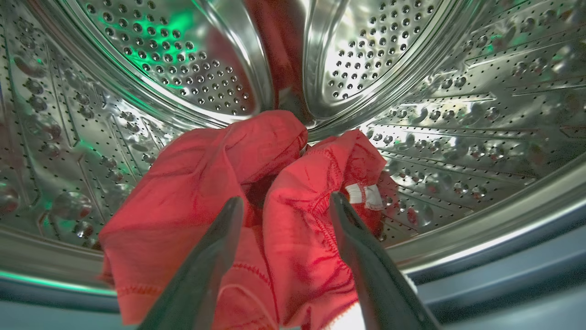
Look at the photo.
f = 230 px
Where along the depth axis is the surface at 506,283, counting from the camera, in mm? 112mm
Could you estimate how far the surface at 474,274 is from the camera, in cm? 12.3cm
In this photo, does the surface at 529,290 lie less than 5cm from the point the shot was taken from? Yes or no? no
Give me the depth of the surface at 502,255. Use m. 0.119m
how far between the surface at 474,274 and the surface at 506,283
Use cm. 1.4cm
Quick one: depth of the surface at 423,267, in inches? 5.5in
